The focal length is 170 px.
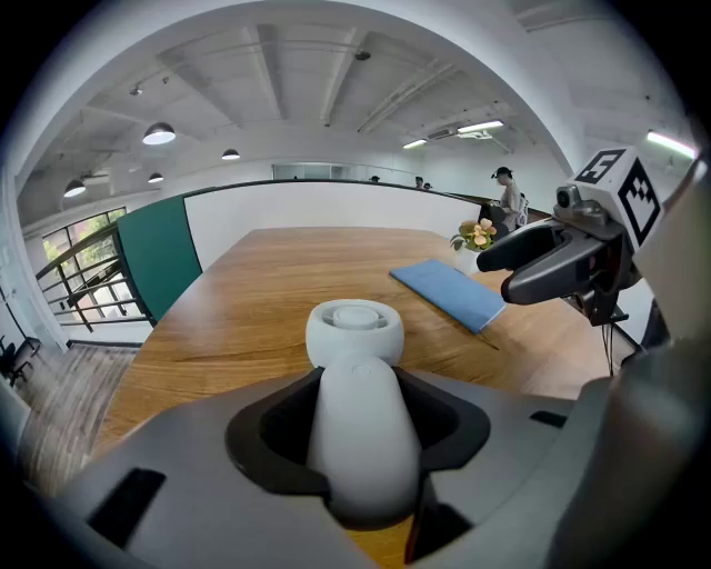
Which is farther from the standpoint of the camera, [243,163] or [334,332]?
[243,163]

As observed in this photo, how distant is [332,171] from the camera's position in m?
5.005

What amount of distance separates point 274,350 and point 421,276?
1.015 feet

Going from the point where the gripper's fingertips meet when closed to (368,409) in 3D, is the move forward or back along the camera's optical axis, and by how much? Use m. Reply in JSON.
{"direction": "back", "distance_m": 0.052}

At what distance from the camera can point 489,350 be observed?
7.25 inches

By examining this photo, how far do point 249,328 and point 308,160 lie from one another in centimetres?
617.7

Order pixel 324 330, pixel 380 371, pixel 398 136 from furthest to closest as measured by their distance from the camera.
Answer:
pixel 398 136 → pixel 324 330 → pixel 380 371

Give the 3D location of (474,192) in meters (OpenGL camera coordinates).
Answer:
(3.572, 2.747, -3.982)

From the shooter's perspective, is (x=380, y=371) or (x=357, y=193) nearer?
(x=380, y=371)

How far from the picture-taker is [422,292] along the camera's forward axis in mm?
296

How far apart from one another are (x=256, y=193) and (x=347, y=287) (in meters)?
0.696

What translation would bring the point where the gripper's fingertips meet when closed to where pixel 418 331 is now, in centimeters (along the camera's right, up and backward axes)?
(7.9, -1.0, -10.6)

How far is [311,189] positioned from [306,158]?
5.483 meters

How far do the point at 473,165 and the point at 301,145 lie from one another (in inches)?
209.35

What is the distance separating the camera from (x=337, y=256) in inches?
17.71

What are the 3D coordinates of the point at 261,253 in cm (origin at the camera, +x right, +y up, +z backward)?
(-26.5, 8.9, -43.9)

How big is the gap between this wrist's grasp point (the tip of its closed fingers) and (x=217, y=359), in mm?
171

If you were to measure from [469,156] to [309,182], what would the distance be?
584.1cm

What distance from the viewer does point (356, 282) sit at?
1.069 ft

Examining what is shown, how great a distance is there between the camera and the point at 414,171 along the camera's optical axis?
18.291 feet

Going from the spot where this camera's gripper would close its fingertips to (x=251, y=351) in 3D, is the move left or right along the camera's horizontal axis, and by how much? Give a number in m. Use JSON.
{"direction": "left", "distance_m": 0.126}

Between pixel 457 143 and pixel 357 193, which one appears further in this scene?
pixel 457 143

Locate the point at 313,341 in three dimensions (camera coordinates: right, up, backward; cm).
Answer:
(-2.7, -3.7, -10.5)

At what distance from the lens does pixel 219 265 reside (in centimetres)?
36.6

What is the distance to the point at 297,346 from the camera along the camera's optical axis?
18.3 centimetres

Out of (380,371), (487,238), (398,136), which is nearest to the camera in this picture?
(380,371)

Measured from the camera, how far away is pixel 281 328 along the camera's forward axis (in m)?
0.206
